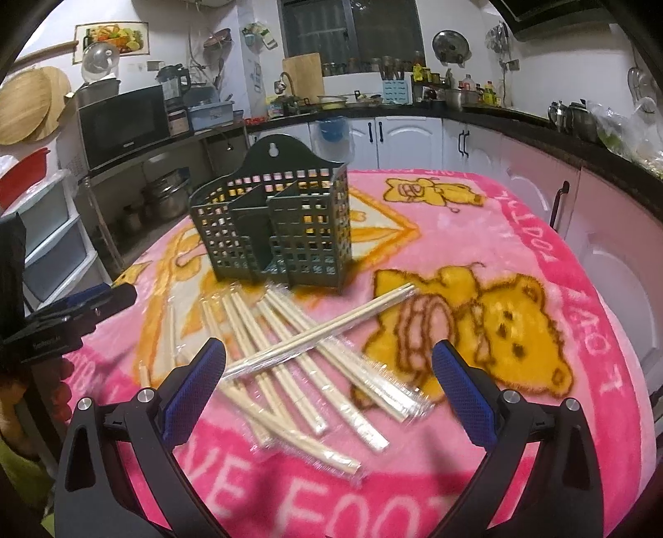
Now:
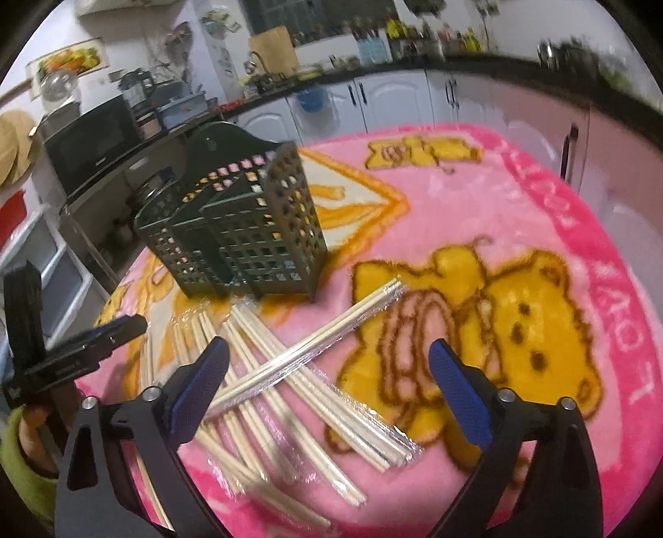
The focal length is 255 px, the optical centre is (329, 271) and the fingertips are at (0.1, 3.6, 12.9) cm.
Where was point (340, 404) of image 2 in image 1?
[366, 368]
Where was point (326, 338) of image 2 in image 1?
[353, 319]
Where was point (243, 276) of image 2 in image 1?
[283, 265]
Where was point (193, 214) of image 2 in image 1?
[251, 203]
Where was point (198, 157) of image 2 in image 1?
[255, 159]
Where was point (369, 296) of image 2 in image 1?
[388, 293]
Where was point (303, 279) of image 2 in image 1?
[336, 274]
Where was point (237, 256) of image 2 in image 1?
[285, 246]
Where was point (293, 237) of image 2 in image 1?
[338, 237]
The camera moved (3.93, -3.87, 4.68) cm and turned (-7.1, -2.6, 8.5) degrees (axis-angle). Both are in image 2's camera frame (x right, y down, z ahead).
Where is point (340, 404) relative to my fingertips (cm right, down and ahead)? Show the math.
Same point in image 1: (366, 368)
Lens distortion: too large to triangulate
Estimated depth: about 14.6 cm
Right of the camera: about 0.7 cm
Down from the camera: about 8.4 cm
From the fingertips = (right, down, depth) - fingertips = (0.7, 8.4, 14.6) - (0.1, 3.6, 12.9) = (0.6, 4.8, 1.7) cm
Between the fingers? no
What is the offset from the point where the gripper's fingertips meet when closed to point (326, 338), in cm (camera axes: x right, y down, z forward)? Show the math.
Same point in image 1: (353, 319)
Lens distortion: small
Without the rotation = (353, 319) rotated by (7.1, 2.6, -8.5) degrees = (369, 282)
Disparity in y = 282 - 338 = -56 px
Pixels from centre = 282 - 271 = 11 px
Depth = (focal length * move down - pixels from centre * move ahead) / disparity = (255 * (-3.87) - 11 * 4.68) / (-56) = (-986.85 - 51.48) / (-56) = -1038.33 / (-56) = 18.5 cm
Right of the camera = (x - centre x) * depth / focal length = (326 - 329) * 18.5 / 255 = -0.2 cm
Down from the camera = (y - centre y) * depth / focal length = (338 - 271) * 18.5 / 255 = 4.9 cm
From the fingertips = (right, down, depth) - fingertips = (-0.2, 4.9, 18.5) - (0.1, 3.6, 12.9) = (-0.3, 1.3, 5.6) cm
Between the fingers? no
